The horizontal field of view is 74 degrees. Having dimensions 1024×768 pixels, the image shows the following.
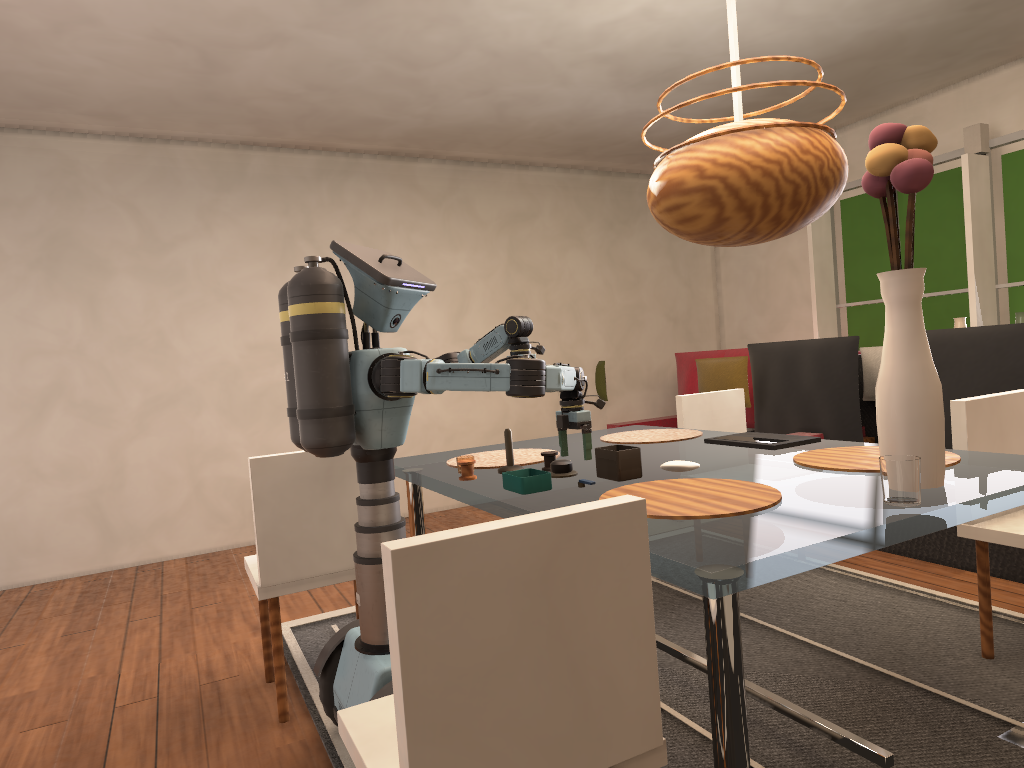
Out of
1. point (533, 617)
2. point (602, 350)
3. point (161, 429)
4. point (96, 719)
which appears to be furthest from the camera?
point (602, 350)

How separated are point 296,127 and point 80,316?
182.1cm

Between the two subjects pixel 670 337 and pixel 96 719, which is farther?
pixel 670 337

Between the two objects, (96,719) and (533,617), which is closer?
(533,617)

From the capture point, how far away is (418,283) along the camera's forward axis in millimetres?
1857

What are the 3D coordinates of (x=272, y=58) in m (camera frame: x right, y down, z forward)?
(-1.229, -1.671, 3.456)

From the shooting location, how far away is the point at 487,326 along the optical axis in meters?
5.519

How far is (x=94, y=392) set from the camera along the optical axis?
4.267 m

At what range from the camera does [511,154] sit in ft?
17.607

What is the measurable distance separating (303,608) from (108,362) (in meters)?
2.216

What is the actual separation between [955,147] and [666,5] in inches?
104.94

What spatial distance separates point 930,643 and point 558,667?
2019 mm

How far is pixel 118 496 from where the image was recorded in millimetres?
4323

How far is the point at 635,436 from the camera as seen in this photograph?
2922 millimetres

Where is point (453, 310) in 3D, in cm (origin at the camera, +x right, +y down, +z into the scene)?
(-46.8, -58.8, 538.4)

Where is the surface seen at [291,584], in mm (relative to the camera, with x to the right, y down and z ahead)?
(-724, 659, 2212)

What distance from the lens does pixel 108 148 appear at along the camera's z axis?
4309 mm

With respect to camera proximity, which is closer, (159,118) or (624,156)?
(159,118)

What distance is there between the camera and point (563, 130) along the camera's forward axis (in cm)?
489.5

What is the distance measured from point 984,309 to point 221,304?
195.71 inches

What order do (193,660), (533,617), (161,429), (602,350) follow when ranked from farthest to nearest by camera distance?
(602,350)
(161,429)
(193,660)
(533,617)

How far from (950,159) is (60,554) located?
20.580 ft

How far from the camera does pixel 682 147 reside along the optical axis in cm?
238.3
